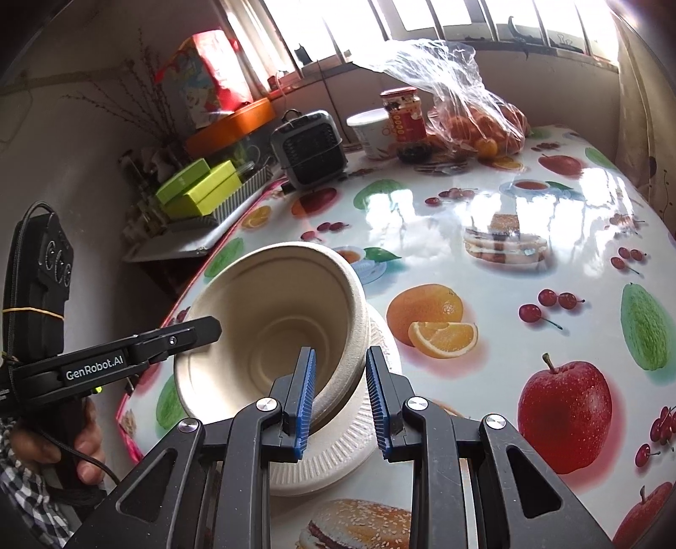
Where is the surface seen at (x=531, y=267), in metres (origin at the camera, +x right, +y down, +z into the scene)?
(0.179, -0.018, 0.191)

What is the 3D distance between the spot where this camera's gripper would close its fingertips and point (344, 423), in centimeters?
5.2

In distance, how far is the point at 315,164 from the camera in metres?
0.430

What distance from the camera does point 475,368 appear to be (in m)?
0.160

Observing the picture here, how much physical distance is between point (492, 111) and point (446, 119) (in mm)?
87

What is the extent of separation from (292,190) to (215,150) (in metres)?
0.362

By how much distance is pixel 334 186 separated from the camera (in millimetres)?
439

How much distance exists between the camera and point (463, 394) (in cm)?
15.2

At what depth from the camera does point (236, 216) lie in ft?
1.886

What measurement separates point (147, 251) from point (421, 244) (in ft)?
2.923

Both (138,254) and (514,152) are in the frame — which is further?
(138,254)

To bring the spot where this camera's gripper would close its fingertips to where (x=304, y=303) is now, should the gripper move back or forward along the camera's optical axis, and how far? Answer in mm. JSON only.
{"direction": "forward", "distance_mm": 52}

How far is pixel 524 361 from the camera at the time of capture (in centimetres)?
14.6

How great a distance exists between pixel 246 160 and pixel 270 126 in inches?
5.76

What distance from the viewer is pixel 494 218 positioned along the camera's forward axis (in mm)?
250

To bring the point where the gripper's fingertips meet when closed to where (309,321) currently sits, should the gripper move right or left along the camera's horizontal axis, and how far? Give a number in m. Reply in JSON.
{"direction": "left", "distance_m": 0.021}

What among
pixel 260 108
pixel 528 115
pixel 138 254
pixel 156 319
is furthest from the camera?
pixel 156 319

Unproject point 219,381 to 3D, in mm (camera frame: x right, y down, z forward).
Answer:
(-81, 65, 157)

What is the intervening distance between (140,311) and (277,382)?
47.11 inches

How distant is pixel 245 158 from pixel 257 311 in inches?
24.87

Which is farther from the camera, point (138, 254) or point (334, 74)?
point (138, 254)

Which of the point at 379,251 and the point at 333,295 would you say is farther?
the point at 379,251

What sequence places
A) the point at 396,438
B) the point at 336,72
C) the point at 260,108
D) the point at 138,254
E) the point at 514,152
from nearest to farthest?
the point at 396,438, the point at 514,152, the point at 336,72, the point at 260,108, the point at 138,254

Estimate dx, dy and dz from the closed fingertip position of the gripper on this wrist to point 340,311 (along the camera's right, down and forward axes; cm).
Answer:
(0.1, -2.2, 2.7)

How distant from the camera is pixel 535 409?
0.121m

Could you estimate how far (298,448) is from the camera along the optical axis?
0.065 metres

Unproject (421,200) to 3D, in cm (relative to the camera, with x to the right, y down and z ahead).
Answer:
(11.2, -11.4, 31.9)
